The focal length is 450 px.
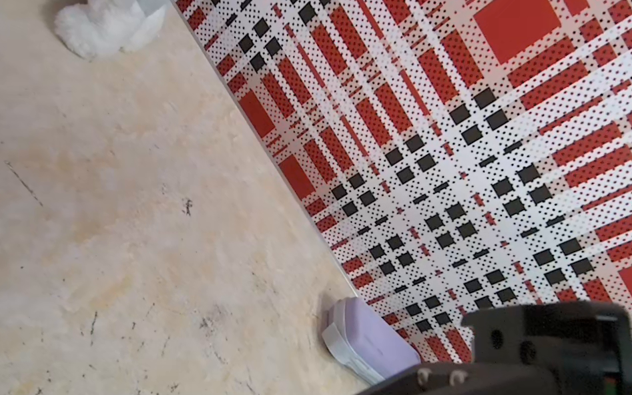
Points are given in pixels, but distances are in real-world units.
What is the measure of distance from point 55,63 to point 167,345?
27.5cm

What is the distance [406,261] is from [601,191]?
0.26 m

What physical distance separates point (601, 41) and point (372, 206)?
332 mm

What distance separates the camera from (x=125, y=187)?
42.0 cm

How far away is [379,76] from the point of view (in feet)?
2.15

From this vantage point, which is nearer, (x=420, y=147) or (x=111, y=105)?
(x=111, y=105)

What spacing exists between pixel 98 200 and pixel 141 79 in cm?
17.7

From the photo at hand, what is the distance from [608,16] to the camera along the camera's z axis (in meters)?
0.56

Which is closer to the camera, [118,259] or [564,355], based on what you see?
[564,355]

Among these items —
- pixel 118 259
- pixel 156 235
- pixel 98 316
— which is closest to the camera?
pixel 98 316

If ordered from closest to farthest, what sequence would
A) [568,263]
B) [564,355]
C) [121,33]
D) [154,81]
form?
[564,355], [121,33], [154,81], [568,263]

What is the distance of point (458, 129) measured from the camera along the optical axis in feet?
2.11

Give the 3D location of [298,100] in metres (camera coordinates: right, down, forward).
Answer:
(-0.030, -0.136, 0.706)

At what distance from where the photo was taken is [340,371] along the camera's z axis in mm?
558

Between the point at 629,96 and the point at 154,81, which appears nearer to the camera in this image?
the point at 154,81

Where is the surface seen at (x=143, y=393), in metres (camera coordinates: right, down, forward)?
(-0.140, 0.149, 0.338)

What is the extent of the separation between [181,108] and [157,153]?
0.294 feet

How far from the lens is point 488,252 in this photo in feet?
2.23

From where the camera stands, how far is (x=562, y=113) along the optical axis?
1.961ft

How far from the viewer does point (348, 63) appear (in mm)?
666

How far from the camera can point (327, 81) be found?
682 mm

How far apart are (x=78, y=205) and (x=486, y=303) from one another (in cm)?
58.8

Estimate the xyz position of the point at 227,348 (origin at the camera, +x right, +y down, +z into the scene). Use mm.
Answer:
(-89, 142, 430)
